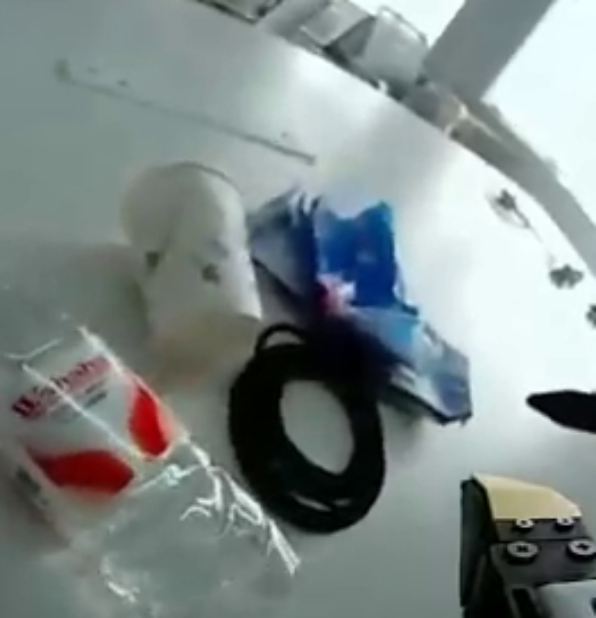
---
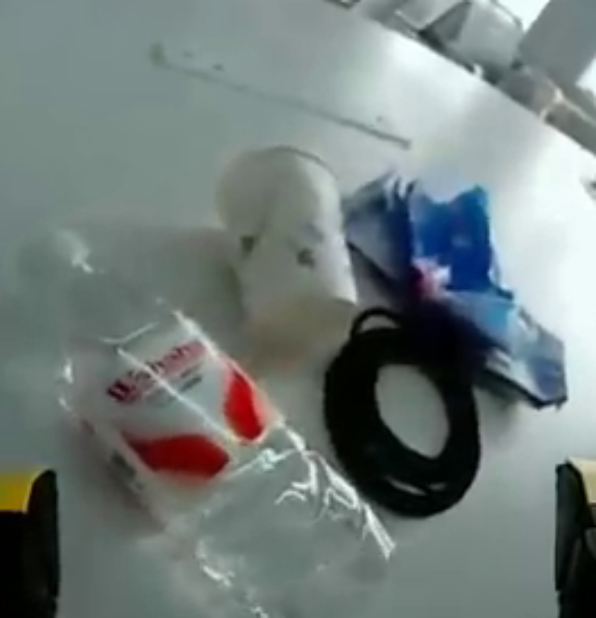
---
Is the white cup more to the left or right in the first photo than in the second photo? left
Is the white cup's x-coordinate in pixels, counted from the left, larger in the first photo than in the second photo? no
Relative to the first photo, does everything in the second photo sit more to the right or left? right
